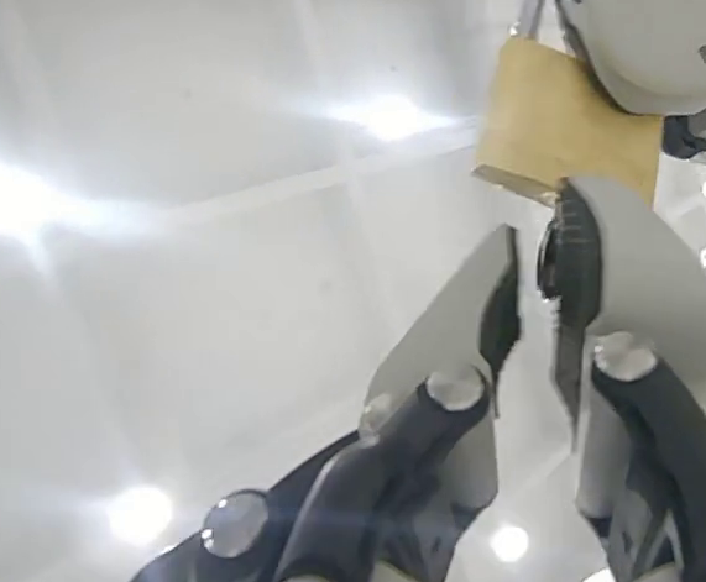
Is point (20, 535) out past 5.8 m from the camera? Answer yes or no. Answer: no
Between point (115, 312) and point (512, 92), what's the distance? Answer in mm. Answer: approximately 2639 mm
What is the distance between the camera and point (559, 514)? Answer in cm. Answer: approximately 385.8 cm
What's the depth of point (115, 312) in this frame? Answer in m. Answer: approximately 2.599 m
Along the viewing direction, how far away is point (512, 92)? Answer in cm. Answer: approximately 14.2 cm
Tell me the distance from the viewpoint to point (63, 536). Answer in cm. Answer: approximately 249.1 cm
